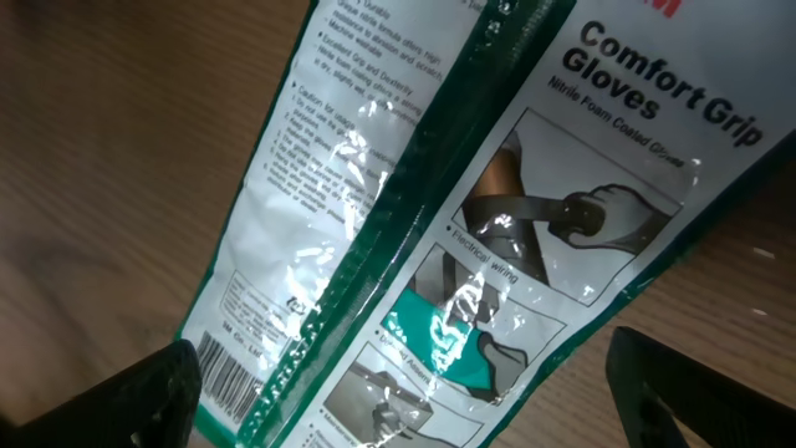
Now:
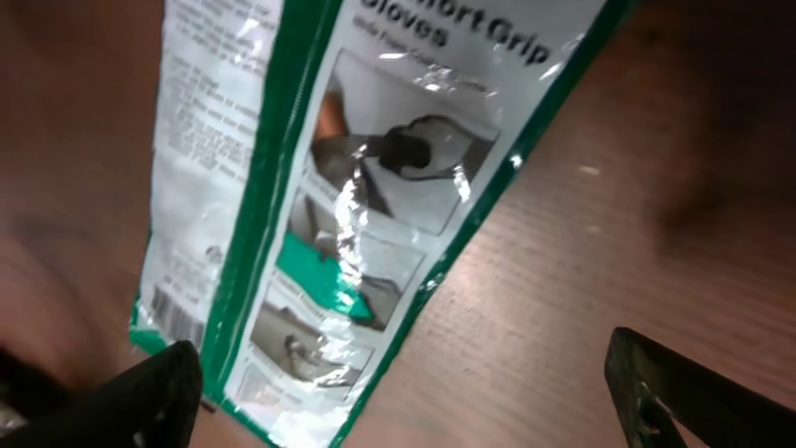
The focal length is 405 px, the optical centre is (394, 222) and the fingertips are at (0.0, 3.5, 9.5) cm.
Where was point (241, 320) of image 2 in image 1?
[316, 381]
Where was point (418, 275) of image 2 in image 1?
[551, 346]
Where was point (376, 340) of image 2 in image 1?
[487, 415]
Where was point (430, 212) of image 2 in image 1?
[587, 281]
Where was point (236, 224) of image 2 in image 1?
[336, 275]
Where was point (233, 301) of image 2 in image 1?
[309, 358]
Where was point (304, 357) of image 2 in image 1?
[394, 429]
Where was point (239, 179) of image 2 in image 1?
[349, 227]
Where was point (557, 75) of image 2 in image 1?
[758, 159]
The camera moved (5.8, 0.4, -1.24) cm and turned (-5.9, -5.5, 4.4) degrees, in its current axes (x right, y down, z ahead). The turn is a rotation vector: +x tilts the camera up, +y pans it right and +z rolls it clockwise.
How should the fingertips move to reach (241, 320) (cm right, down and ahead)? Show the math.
In image 1: (316, 381)
Lens distortion: small
Corrected for the turn = (316, 381) rotated by (5.9, 5.5, -4.4) degrees = (368, 337)
Shift in x = 368 - 241 = 127 px
Pixels from centre = 368 - 394 = -26 px
Depth = (focal length * move right - pixels from centre * move ahead) / shift = (405 * 5.8 - (-26) * (-1.24)) / 127 = (2349 - 32.24) / 127 = 2316.76 / 127 = 18.2 cm
Right of the camera = (x - centre x) * depth / focal length = (241 - 394) * 18.2 / 405 = -6.9 cm
Down from the camera = (y - centre y) * depth / focal length = (320 - 222) * 18.2 / 405 = 4.4 cm
Offset = (right, down, depth) - fingertips = (-6.9, 4.4, 18.2) - (0.0, 3.5, 9.5) = (-6.9, 0.9, 8.7) cm
Between the fingers? no
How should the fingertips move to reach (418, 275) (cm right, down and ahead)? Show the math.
In image 1: (551, 346)
Lens distortion: small
Corrected for the turn = (551, 346) rotated by (5.9, 5.5, -4.4) degrees = (601, 292)
Shift in x = 601 - 418 = 183 px
Pixels from centre = 601 - 394 = 207 px
Depth = (focal length * move right - pixels from centre * move ahead) / shift = (405 * 5.8 - 207 * (-1.24)) / 183 = (2349 - (-256.68)) / 183 = 2605.68 / 183 = 14.2 cm
Right of the camera = (x - centre x) * depth / focal length = (418 - 394) * 14.2 / 405 = 0.8 cm
Down from the camera = (y - centre y) * depth / focal length = (275 - 222) * 14.2 / 405 = 1.9 cm
Offset = (right, down, depth) - fingertips = (0.8, 1.9, 14.2) - (0.0, 3.5, 9.5) = (0.8, -1.6, 4.7) cm
Between the fingers? no
